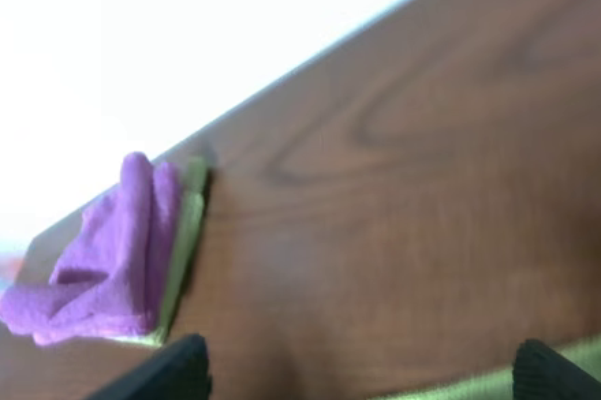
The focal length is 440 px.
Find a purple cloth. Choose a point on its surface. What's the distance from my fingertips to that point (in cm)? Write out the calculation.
Where the fingertips would meet: at (358, 372), depth: about 9.5 cm
Purple cloth: at (97, 301), depth: about 32.9 cm
Forward = object depth - fingertip depth = 32.9 - 9.5 = 23.4 cm
Right of the fingertips: about -19.6 cm
Down from the fingertips: about 3.4 cm
Total distance = sqrt(forward^2 + right^2 + down^2) = sqrt(23.4^2 + (-19.6)^2 + 3.4^2) = 30.7 cm
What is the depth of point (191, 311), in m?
0.354
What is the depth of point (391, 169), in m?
0.267
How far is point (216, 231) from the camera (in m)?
0.378
